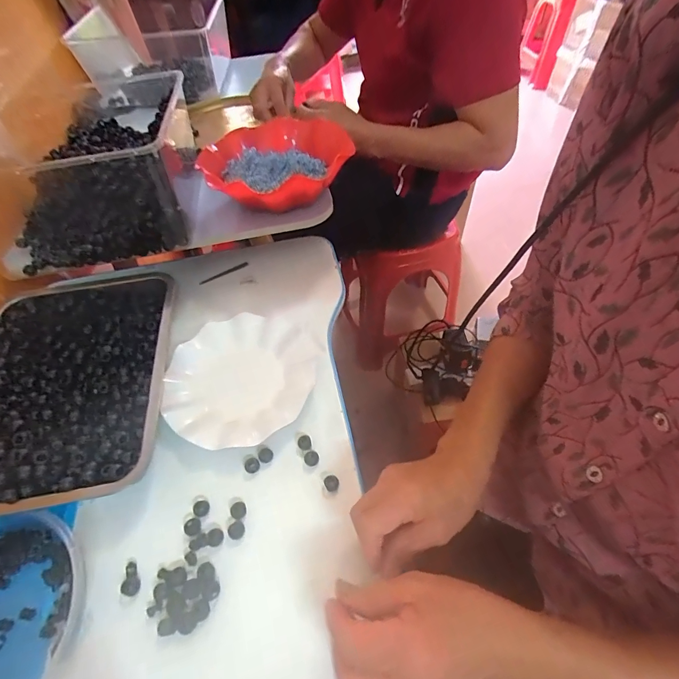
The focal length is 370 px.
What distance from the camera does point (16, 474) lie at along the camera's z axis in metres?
0.352

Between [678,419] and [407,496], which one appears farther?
[407,496]

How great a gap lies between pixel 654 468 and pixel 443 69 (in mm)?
663

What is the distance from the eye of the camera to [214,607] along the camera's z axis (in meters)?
0.331

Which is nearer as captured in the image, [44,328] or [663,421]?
[663,421]

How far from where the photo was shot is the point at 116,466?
36.4 centimetres

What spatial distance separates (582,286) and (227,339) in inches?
15.53

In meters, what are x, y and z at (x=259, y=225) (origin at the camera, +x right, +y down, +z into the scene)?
(-0.116, -0.166, 0.542)

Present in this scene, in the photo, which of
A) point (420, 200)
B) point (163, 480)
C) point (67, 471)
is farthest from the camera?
point (420, 200)

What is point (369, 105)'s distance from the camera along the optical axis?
787 mm

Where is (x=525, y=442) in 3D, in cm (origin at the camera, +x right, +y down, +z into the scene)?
(19.9, 11.1, 40.0)

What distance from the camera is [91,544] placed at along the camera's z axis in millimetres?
363

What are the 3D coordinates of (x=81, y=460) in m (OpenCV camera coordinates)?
(-0.253, 0.119, 0.366)

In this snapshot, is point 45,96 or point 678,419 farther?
point 45,96

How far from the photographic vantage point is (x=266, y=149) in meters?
0.659

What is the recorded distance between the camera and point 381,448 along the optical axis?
0.951 meters

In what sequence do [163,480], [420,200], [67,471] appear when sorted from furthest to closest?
[420,200]
[163,480]
[67,471]

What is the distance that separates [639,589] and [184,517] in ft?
1.336

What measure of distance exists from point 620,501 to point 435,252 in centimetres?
73.9

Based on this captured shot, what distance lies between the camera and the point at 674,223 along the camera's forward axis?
206 millimetres

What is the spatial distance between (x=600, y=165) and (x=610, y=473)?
22.6cm

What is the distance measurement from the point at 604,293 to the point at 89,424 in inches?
19.40

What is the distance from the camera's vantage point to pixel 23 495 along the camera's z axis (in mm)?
351
